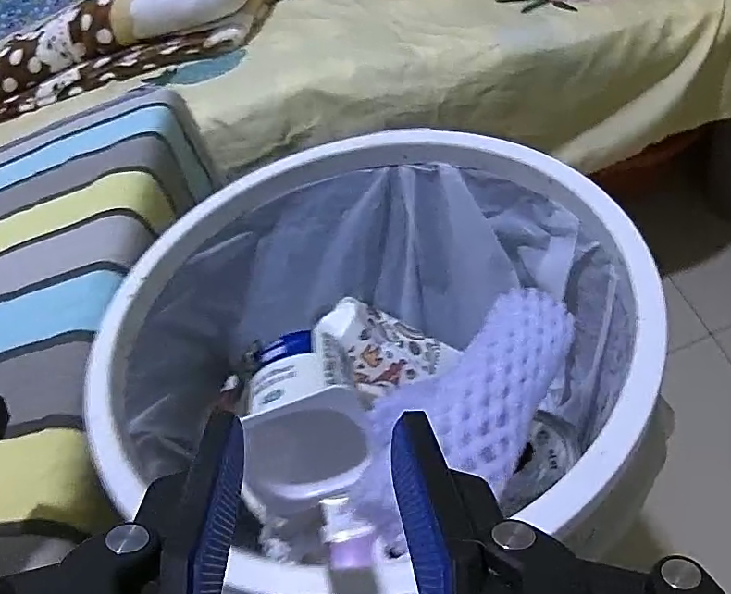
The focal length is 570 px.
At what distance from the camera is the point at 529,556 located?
76mm

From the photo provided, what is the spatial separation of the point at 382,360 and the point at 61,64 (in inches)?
29.29

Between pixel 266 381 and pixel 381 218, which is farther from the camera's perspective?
pixel 381 218

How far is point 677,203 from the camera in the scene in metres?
0.946

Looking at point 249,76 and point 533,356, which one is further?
point 249,76

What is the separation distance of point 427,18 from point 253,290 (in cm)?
47.3

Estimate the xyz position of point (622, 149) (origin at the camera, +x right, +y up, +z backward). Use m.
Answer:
(0.313, 0.175, -0.624)

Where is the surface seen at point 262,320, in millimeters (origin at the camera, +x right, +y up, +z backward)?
(-60, -14, -328)

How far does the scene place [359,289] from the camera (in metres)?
0.337

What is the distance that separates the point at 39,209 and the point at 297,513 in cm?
28.9

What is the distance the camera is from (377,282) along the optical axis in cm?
33.7

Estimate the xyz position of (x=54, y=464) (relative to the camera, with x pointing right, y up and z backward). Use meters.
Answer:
(-0.129, -0.071, -0.205)

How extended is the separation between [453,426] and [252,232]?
0.600ft

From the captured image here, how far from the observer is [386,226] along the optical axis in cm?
32.4

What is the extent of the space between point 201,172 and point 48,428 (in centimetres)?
30.7

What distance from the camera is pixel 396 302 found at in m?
0.341

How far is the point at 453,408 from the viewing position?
0.583 ft

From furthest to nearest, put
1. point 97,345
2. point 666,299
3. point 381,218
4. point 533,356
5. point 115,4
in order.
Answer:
point 666,299 → point 115,4 → point 381,218 → point 97,345 → point 533,356

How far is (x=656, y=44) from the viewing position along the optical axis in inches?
21.94

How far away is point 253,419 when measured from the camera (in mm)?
212

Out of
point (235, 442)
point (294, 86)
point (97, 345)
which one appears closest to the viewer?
point (235, 442)

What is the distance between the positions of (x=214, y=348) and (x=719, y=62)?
0.670m

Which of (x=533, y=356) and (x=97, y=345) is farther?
(x=97, y=345)
